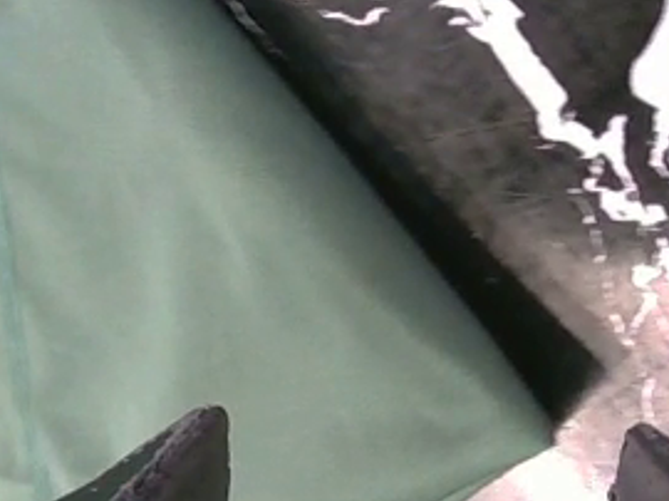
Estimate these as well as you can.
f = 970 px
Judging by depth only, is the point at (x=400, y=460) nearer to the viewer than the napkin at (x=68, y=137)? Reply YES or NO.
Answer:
YES
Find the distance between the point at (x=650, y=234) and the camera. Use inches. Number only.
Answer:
6.5
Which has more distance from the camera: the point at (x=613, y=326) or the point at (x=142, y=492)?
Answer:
point at (x=613, y=326)
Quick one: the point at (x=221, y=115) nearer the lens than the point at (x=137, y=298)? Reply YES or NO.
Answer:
YES
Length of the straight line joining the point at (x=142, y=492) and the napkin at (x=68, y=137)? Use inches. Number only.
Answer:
5.6
